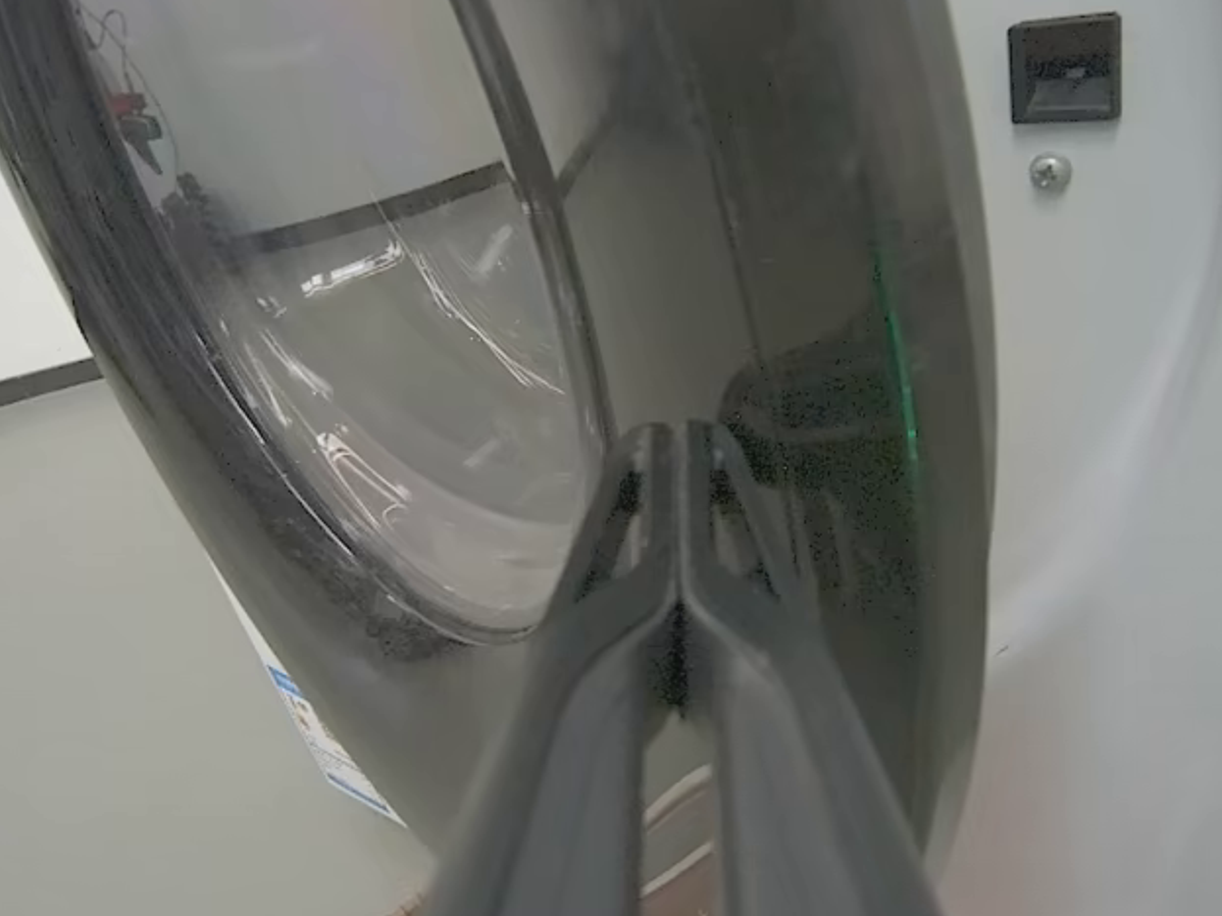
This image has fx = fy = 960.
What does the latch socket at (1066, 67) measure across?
Something like 0.022 metres.
